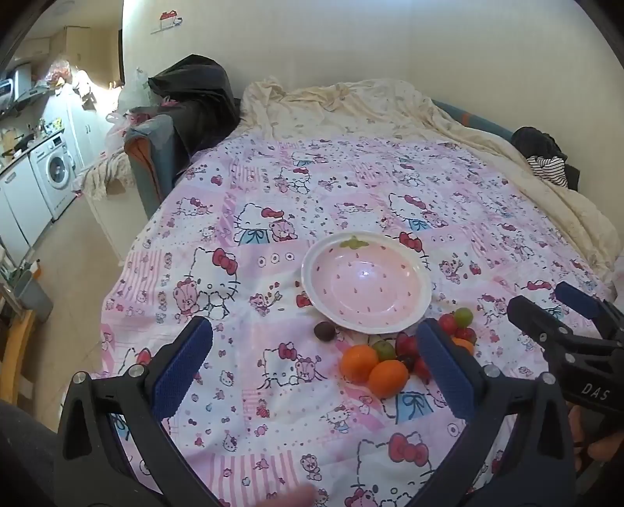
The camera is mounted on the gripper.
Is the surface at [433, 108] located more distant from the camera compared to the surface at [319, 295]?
Yep.
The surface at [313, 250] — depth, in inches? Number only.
14.9
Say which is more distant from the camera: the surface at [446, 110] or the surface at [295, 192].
surface at [446, 110]
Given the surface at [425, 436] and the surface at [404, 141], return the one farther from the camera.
surface at [404, 141]
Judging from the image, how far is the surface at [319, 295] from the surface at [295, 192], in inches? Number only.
10.8
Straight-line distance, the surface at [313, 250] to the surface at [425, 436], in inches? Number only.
12.0
